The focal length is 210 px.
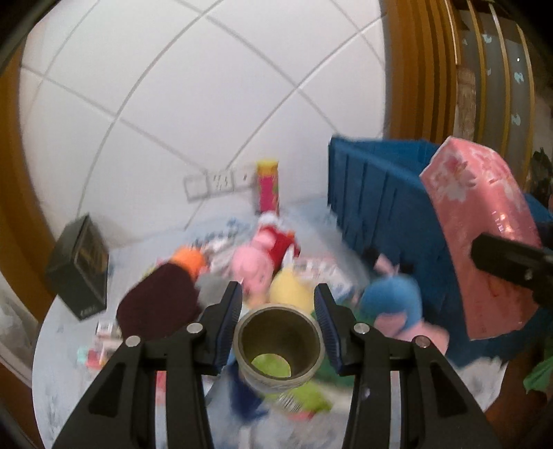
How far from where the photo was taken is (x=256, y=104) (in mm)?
593

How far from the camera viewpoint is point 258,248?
1.436 ft

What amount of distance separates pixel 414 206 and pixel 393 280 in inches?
4.86

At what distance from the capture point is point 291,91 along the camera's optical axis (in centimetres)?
60.2

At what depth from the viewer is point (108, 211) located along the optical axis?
1.887 feet

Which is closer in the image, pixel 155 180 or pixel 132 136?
pixel 132 136

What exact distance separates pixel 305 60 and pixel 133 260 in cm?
88.7

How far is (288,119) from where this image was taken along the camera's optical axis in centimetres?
65.7

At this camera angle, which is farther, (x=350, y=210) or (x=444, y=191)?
(x=350, y=210)

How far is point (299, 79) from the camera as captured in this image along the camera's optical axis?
0.584m

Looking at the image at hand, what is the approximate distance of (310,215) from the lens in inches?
29.29

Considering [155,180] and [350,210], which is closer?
[350,210]

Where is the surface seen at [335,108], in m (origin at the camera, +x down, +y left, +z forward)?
(-0.475, -0.228, 0.686)

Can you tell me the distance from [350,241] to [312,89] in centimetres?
53.9

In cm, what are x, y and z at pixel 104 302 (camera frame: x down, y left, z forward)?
(18.6, 46.5, 41.3)

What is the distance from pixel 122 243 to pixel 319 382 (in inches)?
30.77

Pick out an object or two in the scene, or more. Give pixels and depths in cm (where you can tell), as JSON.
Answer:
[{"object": "blue plastic crate", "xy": [386, 193], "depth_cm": 33.8}, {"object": "black box", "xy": [79, 266]}, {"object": "round table", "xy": [58, 362]}, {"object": "pack", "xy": [478, 224]}, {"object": "pink pig plush", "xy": [254, 264], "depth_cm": 39.7}, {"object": "tall pink-and-yellow can", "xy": [268, 186], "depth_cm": 64.1}]

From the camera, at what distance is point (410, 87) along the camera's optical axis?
59.6cm
